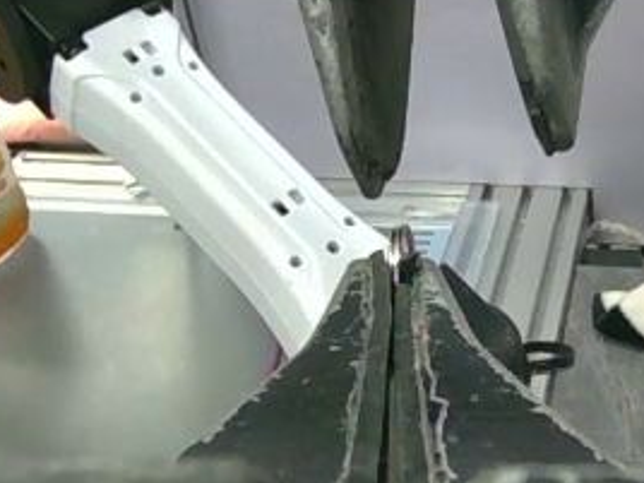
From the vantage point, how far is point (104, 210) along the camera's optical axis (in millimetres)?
845

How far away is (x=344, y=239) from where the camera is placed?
47.5 cm

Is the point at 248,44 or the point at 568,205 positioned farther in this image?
the point at 248,44

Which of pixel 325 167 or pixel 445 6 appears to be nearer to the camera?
pixel 445 6

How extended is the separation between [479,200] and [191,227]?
0.33 metres

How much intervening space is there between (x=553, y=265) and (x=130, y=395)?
0.938 ft

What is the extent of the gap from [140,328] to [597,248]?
1.043 ft

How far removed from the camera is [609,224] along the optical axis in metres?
0.75

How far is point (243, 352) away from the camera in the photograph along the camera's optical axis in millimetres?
679

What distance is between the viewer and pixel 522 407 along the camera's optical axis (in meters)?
0.09

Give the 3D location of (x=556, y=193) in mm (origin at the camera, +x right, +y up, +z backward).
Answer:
(174, 36, -757)

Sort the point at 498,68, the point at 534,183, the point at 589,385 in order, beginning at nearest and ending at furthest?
the point at 589,385
the point at 498,68
the point at 534,183

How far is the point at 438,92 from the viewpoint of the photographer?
2.461ft

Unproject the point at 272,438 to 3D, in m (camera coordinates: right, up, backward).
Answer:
(-0.004, -0.015, -0.084)

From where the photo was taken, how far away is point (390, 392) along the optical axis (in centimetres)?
9.7

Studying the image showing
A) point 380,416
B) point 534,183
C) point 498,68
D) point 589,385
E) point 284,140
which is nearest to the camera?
point 380,416

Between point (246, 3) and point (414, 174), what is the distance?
0.18 meters

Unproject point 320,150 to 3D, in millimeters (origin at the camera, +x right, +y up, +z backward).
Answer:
(1, 74, -832)

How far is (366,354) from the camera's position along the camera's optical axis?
10.5 cm

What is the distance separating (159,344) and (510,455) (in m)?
0.64

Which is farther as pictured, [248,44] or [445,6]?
[248,44]

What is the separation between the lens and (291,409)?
0.09 m

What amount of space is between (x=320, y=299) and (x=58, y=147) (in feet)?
1.82
